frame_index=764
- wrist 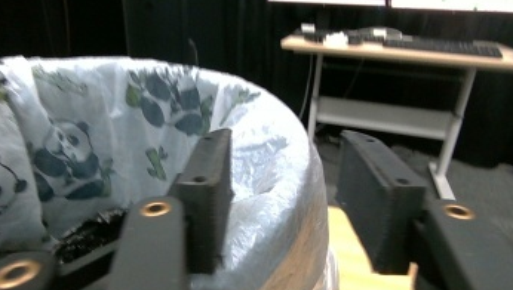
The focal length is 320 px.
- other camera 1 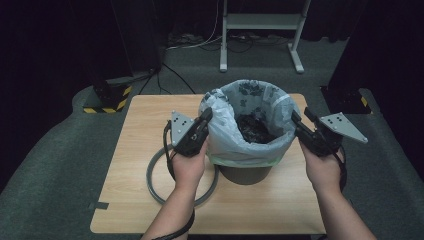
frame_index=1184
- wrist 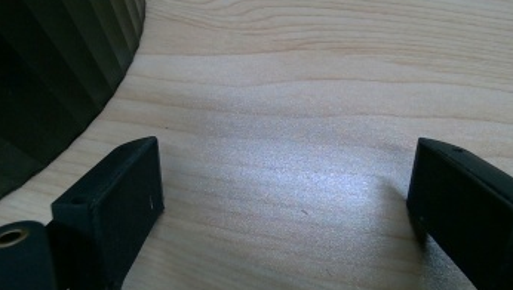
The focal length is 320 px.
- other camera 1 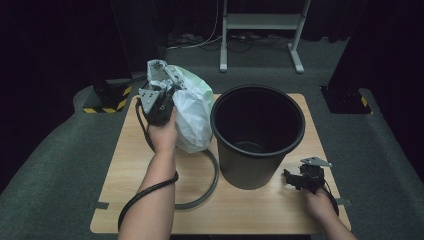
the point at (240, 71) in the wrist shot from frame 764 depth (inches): 82.1
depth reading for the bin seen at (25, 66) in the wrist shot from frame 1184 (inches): 3.2
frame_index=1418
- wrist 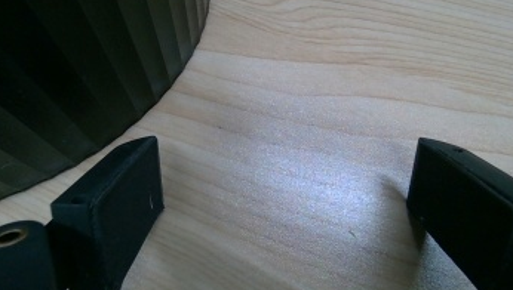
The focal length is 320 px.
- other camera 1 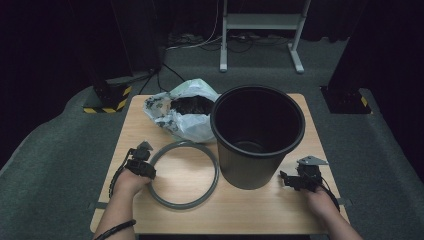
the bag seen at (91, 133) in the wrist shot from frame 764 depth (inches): 10.2
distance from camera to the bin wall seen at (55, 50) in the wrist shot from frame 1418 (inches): 2.8
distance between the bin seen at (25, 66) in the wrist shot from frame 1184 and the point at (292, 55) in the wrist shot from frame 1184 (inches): 3.6
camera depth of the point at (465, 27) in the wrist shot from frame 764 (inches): 63.1
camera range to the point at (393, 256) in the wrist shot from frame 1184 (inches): 3.8
